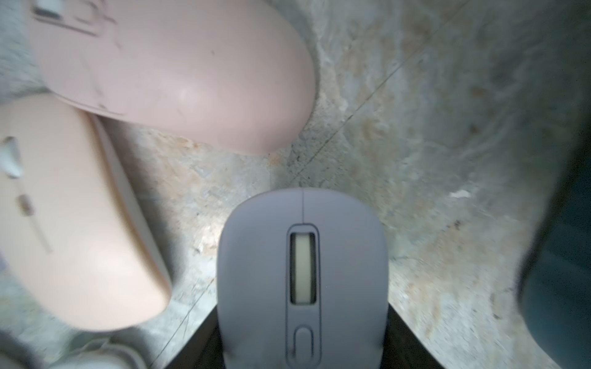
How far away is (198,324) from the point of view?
125 mm

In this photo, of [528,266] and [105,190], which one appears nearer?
[105,190]

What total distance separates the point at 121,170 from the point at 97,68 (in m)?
0.04

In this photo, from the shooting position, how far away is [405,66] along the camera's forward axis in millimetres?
103

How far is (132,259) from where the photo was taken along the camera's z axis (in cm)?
9.4

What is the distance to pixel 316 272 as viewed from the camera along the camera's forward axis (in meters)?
0.07

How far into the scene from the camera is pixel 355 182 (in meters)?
0.11

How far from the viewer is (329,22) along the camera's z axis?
98 mm

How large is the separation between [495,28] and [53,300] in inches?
9.58

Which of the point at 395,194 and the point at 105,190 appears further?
the point at 395,194

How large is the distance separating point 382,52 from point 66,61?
0.419ft

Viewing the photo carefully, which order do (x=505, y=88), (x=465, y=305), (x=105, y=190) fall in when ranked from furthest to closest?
(x=465, y=305), (x=505, y=88), (x=105, y=190)

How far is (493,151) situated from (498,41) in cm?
5.2

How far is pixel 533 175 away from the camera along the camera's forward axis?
11.7cm

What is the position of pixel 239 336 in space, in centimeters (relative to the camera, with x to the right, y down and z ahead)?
(-1.9, 4.6, 6.6)

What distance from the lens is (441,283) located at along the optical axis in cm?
12.7

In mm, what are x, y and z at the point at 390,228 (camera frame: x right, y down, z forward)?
(53, 24, 119)

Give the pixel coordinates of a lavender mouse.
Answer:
(301, 271)
